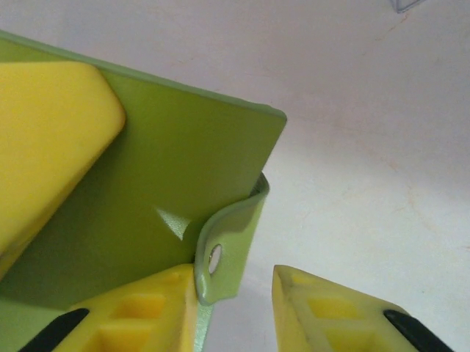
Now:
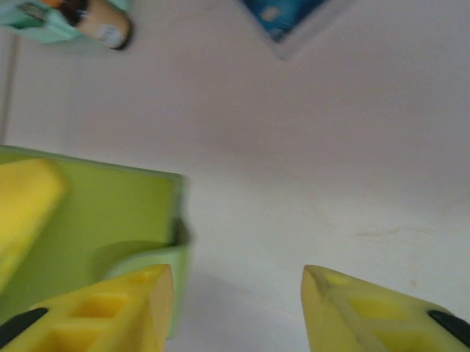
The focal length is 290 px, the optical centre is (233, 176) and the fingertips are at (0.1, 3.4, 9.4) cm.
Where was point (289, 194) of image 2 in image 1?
[381, 185]
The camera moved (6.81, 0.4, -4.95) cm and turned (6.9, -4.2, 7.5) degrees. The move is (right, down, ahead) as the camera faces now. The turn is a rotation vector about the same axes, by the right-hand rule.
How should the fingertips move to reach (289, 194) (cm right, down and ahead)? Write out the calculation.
Same point in image 1: (381, 185)
Lens distortion: small
Corrected for the turn = (381, 185) rotated by (-6.9, 4.2, -7.5) degrees = (412, 199)
Shift in x = 412 - 289 = 123 px
Pixels from centre = 412 - 233 = 179 px
Depth = (focal length * move right - pixels from centre * move ahead) / shift = (290 * 6.81 - 179 * (-4.95)) / 123 = (1974.9 - (-886.05)) / 123 = 2860.95 / 123 = 23.3 cm
Right of the camera = (x - centre x) * depth / focal length = (289 - 233) * 23.3 / 290 = 4.5 cm
Down from the camera = (y - centre y) * depth / focal length = (194 - 176) * 23.3 / 290 = 1.4 cm
From the fingertips = (right, down, depth) - fingertips = (4.5, 1.4, 23.3) - (0.1, 3.4, 9.4) = (4.4, -2.0, 13.9) cm
Between the fingers? no
